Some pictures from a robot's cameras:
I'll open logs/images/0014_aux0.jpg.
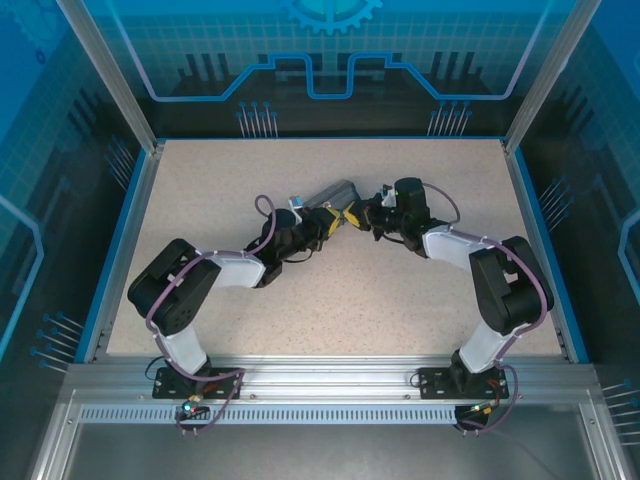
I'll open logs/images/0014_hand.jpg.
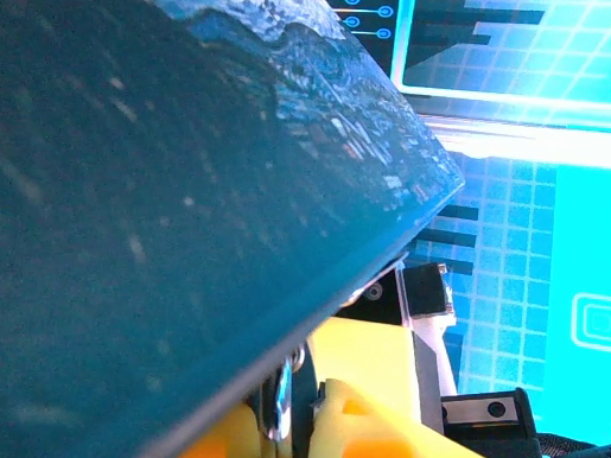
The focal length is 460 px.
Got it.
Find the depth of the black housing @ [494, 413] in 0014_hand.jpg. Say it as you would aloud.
seventeen centimetres
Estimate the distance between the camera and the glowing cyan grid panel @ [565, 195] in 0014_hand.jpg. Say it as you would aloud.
seventy-one centimetres
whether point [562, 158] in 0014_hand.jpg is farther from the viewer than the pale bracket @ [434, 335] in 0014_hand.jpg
yes
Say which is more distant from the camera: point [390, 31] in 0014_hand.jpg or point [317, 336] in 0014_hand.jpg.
point [390, 31] in 0014_hand.jpg
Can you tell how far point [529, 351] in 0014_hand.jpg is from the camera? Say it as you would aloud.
sixty-five centimetres
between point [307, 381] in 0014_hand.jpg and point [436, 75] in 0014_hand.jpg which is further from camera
point [436, 75] in 0014_hand.jpg
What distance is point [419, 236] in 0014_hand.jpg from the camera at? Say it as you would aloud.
seventy-two centimetres
